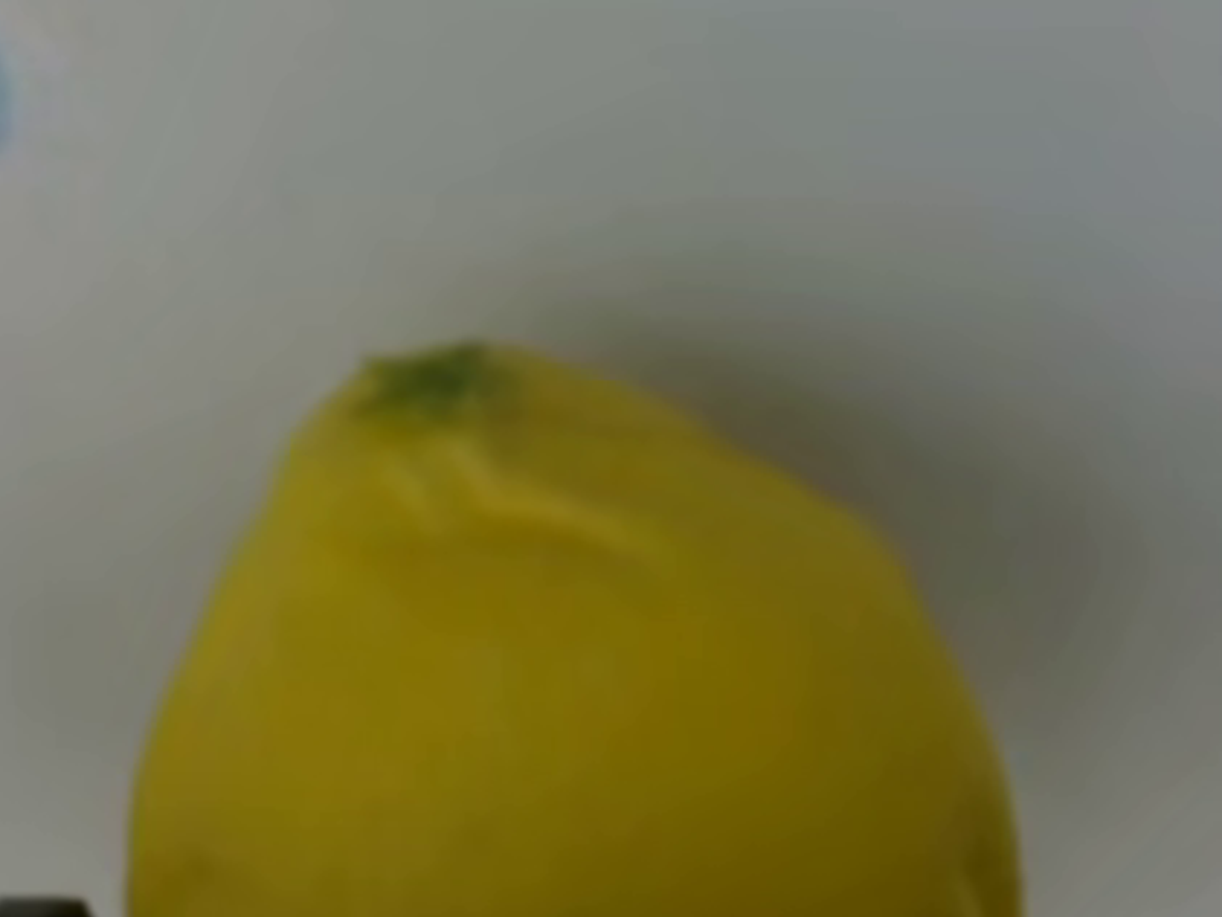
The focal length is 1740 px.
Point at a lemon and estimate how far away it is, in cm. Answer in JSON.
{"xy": [593, 808], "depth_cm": 10.1}
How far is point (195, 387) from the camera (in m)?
0.146
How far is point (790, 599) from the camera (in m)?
0.110
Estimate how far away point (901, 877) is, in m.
0.106
